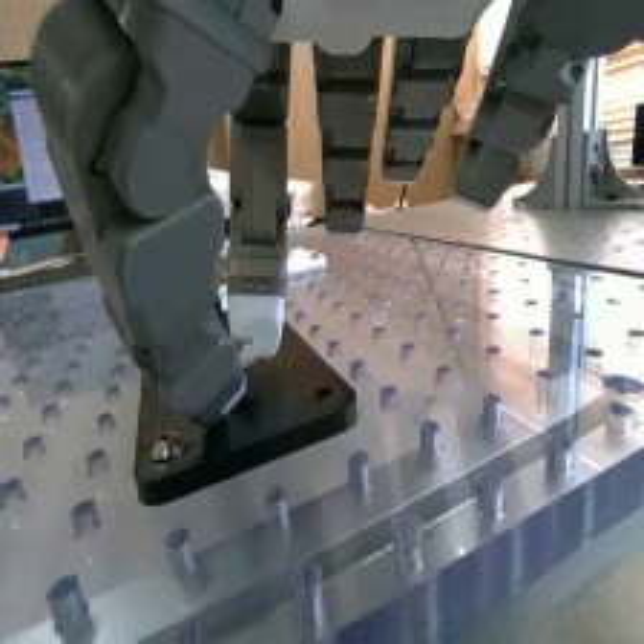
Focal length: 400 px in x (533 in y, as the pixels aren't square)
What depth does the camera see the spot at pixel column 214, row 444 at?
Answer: About 11.6 centimeters
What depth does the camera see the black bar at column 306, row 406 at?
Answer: About 12.7 centimeters
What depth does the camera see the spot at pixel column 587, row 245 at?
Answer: About 28.4 centimeters
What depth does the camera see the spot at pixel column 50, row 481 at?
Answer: About 12.5 centimeters
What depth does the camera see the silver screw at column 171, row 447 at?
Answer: About 11.6 centimeters
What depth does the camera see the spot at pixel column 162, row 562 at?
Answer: About 9.2 centimeters
